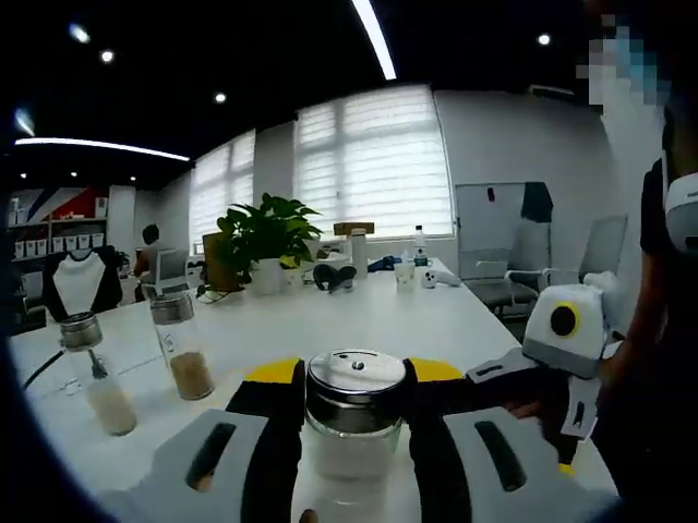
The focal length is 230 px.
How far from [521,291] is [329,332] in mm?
1506

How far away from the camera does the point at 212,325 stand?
1.466 feet

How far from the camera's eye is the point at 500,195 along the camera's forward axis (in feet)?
5.334

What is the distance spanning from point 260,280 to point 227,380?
538 mm

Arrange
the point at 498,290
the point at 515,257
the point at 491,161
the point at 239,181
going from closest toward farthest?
the point at 498,290, the point at 515,257, the point at 491,161, the point at 239,181

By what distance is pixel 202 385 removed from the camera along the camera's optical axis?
195 mm

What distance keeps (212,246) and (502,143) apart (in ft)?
8.102

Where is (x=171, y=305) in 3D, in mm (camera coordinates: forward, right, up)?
(180, -194, -48)

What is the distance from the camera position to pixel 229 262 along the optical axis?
0.666 metres

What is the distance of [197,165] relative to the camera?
3122mm

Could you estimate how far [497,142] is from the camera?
1.720 metres

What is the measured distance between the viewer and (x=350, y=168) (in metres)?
2.317

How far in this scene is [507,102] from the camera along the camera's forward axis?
5.238 ft

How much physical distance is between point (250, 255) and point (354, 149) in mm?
1979

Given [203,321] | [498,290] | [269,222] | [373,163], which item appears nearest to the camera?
[203,321]

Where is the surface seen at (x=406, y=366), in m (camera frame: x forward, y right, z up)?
(0.100, 0.024, -0.051)

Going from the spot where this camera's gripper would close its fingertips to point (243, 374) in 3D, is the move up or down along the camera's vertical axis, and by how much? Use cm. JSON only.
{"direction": "down", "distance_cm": 10.6}

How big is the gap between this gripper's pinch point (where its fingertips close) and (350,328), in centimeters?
31.8

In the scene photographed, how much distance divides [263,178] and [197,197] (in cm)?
160.1

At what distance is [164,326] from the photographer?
0.171 meters

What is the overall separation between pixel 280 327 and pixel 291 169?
8.031 feet

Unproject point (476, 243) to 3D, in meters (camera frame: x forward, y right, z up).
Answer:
(1.741, 1.005, 0.139)

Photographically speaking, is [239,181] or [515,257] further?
[239,181]

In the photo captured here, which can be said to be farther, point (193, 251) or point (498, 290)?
point (193, 251)

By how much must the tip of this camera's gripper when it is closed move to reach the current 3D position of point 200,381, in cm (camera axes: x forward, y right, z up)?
(7.0, -18.0, -9.2)

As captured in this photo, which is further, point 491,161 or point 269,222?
point 491,161

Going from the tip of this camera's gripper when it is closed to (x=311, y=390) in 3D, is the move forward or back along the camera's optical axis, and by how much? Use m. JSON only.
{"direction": "back", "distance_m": 0.036}
